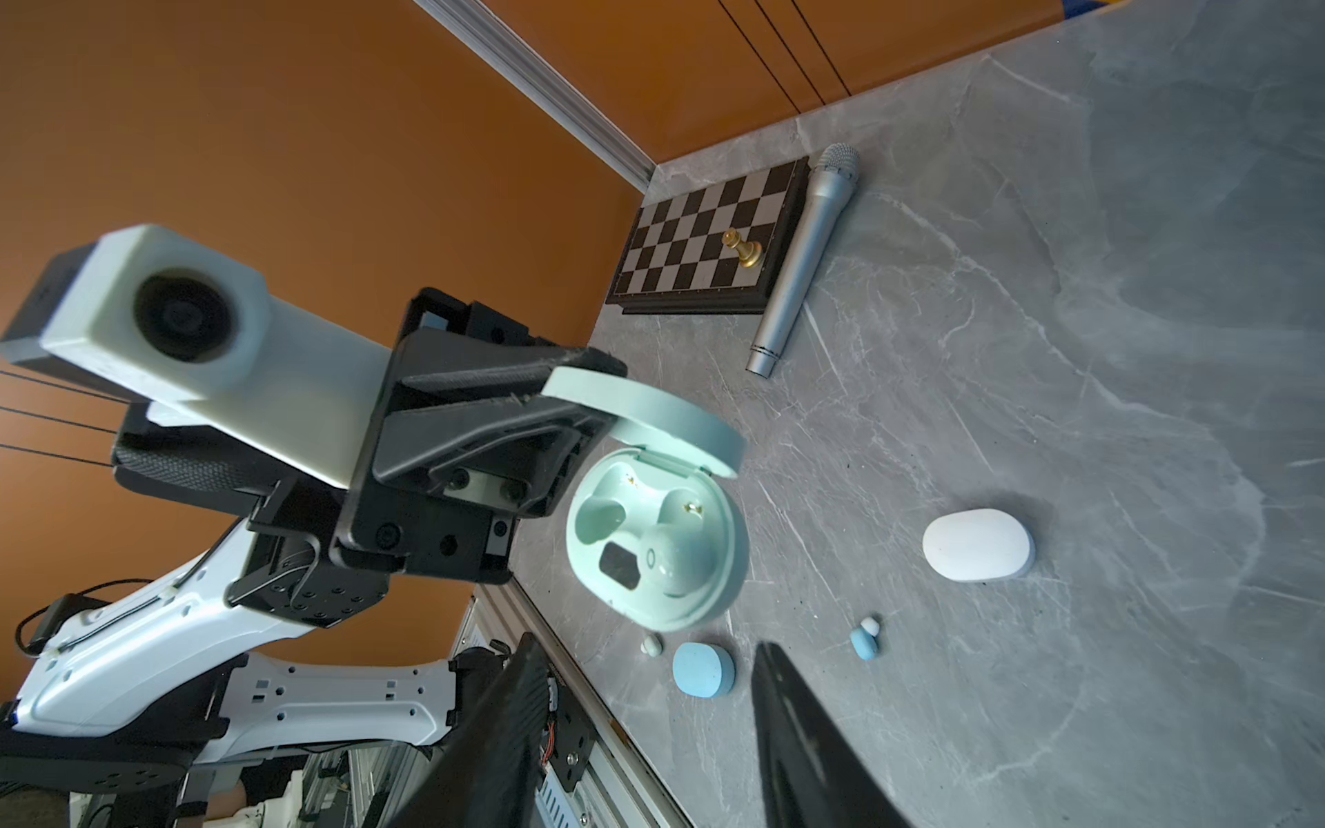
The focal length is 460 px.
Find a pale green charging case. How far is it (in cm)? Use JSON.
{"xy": [655, 524], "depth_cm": 11.9}
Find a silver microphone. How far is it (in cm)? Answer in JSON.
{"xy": [830, 188], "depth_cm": 46.3}
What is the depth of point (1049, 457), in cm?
30.3
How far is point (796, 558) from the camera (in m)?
0.409
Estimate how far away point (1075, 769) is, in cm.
25.4
